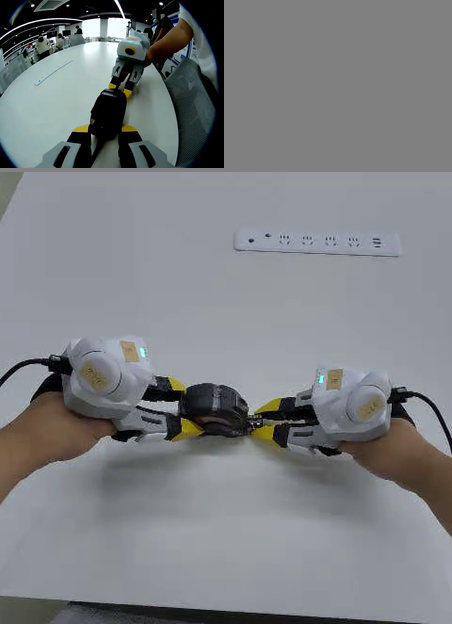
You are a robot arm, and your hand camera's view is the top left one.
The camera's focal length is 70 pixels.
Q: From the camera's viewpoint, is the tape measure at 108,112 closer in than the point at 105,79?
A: yep
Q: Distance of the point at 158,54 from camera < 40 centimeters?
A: yep
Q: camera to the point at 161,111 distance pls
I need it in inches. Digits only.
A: 7.0
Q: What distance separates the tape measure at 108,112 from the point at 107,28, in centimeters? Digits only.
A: 615.9
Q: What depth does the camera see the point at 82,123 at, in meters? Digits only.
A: 0.149
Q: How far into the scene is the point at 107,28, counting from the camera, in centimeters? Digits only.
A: 422.7
